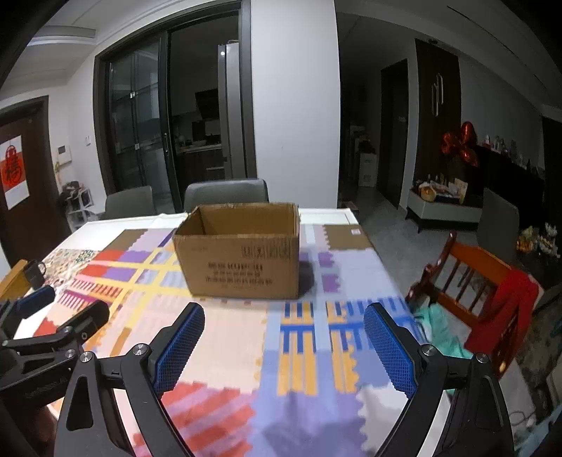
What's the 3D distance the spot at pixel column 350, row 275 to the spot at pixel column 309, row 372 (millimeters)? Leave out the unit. 257
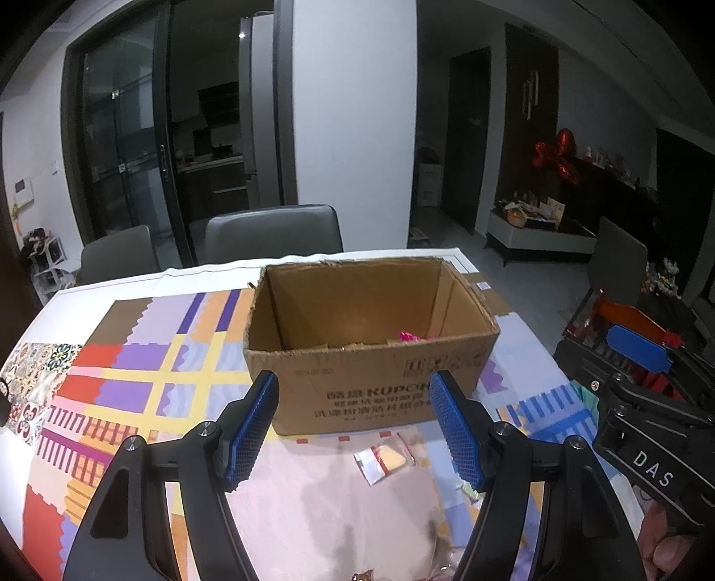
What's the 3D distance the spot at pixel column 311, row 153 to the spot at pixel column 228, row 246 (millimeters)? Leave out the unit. 764
